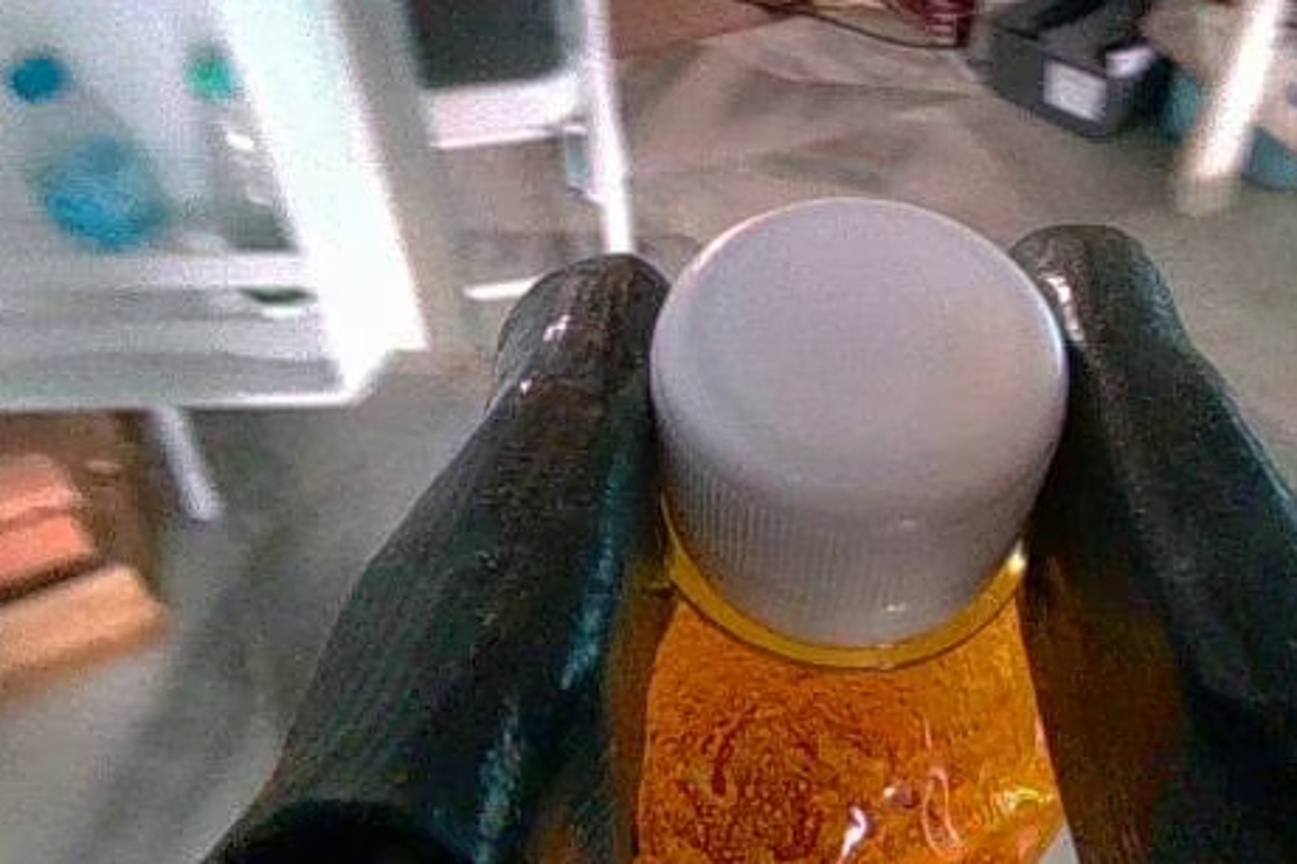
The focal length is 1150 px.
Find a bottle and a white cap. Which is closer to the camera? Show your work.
Bottle: at (91, 178), depth ≈ 70.3 cm
White cap: at (853, 361), depth ≈ 7.6 cm
Depths: 7.6 < 70.3
Closer: white cap
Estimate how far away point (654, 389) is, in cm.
7.7
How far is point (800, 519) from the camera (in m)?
0.071
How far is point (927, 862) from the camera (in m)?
0.094
